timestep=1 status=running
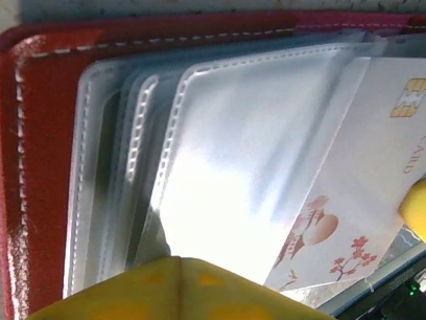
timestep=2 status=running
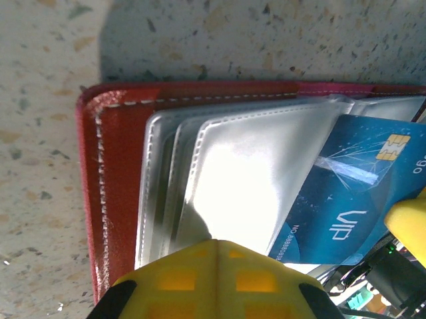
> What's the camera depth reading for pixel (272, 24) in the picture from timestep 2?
Roughly 6.1cm.
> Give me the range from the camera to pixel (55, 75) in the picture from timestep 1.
Somewhere near 5.4cm.
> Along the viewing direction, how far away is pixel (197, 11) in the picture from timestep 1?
The depth is 6.8cm.
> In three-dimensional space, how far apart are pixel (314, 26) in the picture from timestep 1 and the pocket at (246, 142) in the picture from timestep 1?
roughly 2.7cm
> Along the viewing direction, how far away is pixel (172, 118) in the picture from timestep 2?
About 5.6cm.
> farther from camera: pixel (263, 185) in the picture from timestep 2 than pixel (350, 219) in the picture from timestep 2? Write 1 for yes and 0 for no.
0
